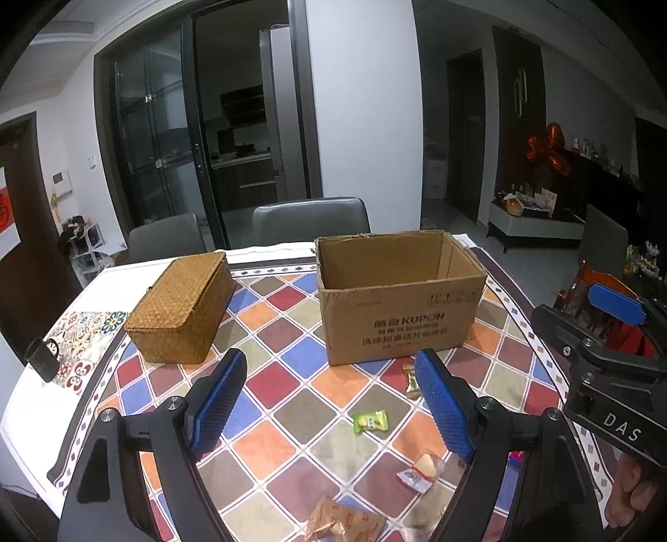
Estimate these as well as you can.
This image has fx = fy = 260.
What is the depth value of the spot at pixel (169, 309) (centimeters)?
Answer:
39.0
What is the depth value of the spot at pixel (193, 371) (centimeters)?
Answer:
38.7
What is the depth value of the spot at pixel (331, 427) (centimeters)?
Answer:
30.3
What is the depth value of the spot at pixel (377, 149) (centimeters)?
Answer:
126.7
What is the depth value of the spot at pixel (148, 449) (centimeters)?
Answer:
5.7
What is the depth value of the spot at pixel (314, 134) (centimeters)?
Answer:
121.4
